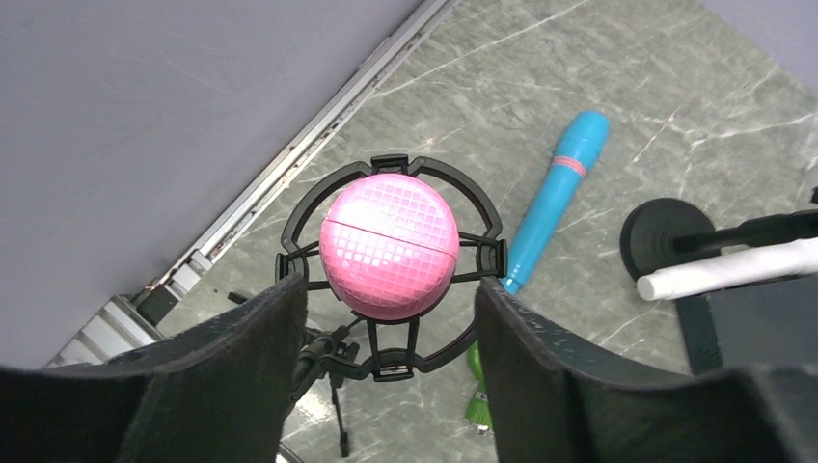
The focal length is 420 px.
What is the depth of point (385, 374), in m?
0.178
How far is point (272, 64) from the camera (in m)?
0.364
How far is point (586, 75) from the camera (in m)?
0.489
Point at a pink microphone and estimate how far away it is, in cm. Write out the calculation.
Location: (390, 240)
Opposite edges: (319, 247), (458, 247)
Apparent size = 458 - 319 = 139 px
Physical size ≈ 3.7 cm
Depth = focal length * physical size / apparent size = 420 * 3.7 / 139 = 11.2 cm
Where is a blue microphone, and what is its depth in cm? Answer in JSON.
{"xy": [584, 139], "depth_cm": 43.7}
